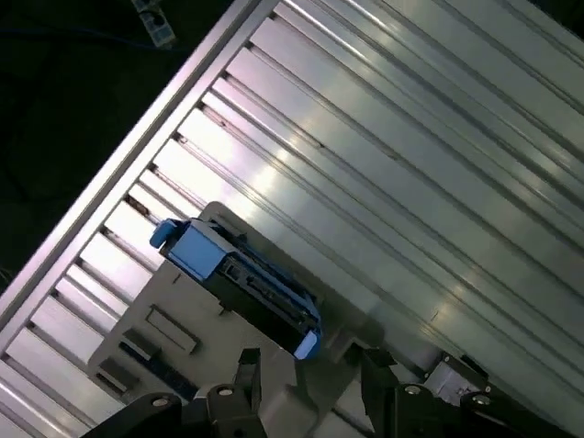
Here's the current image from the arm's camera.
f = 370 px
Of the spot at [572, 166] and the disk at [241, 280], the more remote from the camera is the spot at [572, 166].
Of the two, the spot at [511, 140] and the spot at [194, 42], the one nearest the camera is the spot at [511, 140].
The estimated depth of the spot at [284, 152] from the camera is 37.3cm.
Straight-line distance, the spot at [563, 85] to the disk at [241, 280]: 39.5cm.
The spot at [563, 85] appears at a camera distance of 37.9cm.
